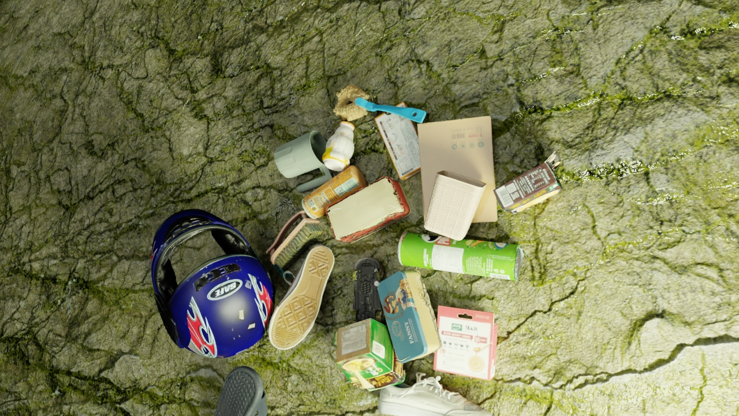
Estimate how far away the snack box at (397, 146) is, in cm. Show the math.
Edge pixels: (383, 113), (410, 177)
Actual size ≈ 14.9 cm
Size in the image = √((410 - 383)² + (177 - 113)²) = 69 px
Focal length ≈ 530 px
Distance from the camera = focal length × actual size / size in the image = 530 × 14.9 / 69 = 114.4 cm
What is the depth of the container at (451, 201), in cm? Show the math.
Edge pixels: (462, 176), (443, 235)
Actual size ≈ 12.0 cm
Size in the image = √((462 - 443)² + (235 - 176)²) = 62 px
Distance from the camera = focal length × actual size / size in the image = 530 × 12.0 / 62 = 102.6 cm
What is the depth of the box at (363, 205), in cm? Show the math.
Edge pixels: (331, 229), (403, 192)
Actual size ≈ 17.2 cm
Size in the image = √((403 - 331)² + (229 - 192)²) = 81 px
Distance from the camera = focal length × actual size / size in the image = 530 × 17.2 / 81 = 112.5 cm
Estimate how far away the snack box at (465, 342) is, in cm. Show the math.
Edge pixels: (465, 309), (465, 376)
Actual size ≈ 13.0 cm
Size in the image = 376 - 309 = 67 px
Distance from the camera = focal length × actual size / size in the image = 530 × 13.0 / 67 = 102.8 cm
